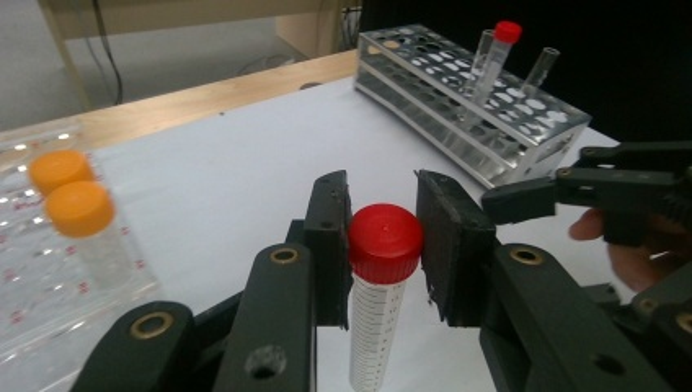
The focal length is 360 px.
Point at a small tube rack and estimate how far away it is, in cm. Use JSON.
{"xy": [508, 155], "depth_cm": 32.3}
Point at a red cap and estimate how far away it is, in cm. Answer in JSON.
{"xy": [385, 231], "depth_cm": 9.7}
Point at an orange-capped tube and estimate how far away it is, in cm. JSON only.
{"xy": [61, 167], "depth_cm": 14.3}
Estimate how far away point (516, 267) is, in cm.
6.8
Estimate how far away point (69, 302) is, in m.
0.155
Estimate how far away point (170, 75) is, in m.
1.727
